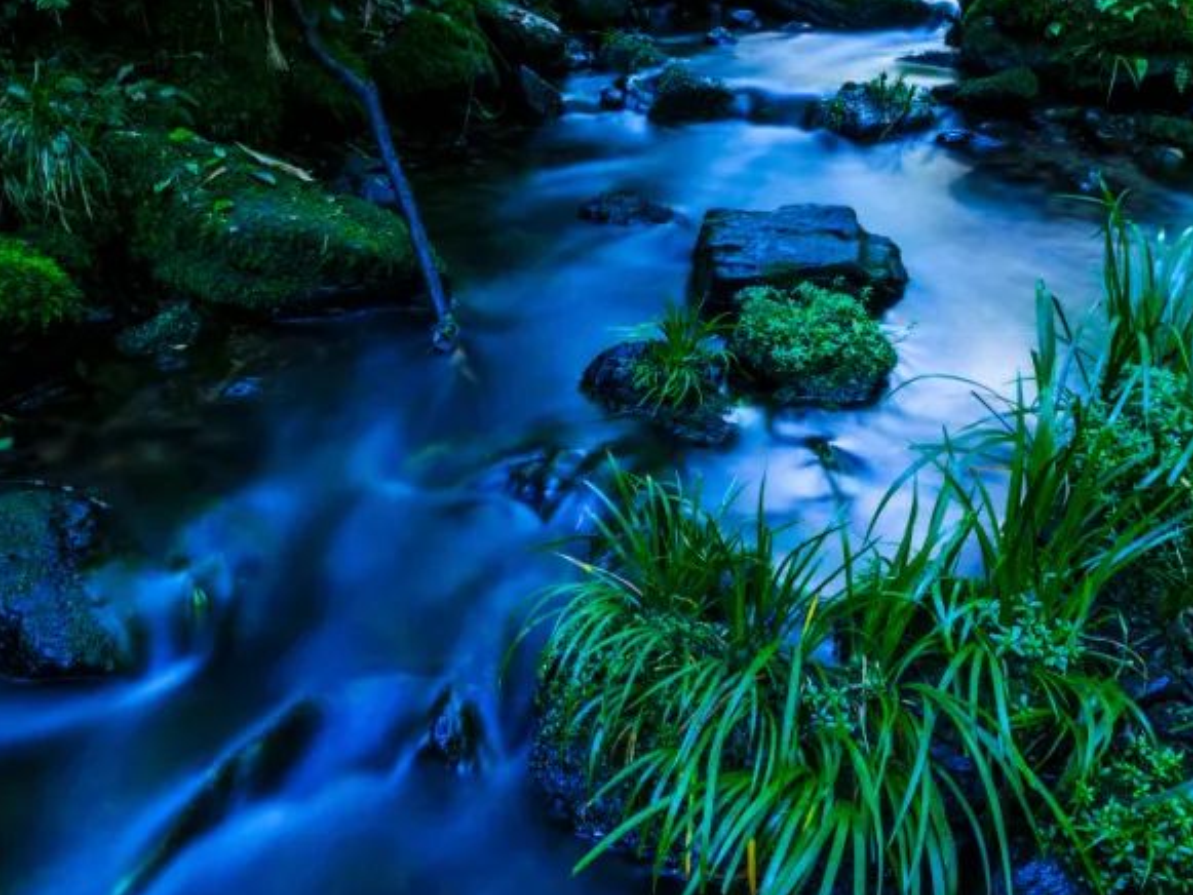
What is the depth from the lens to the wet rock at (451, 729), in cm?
271.0
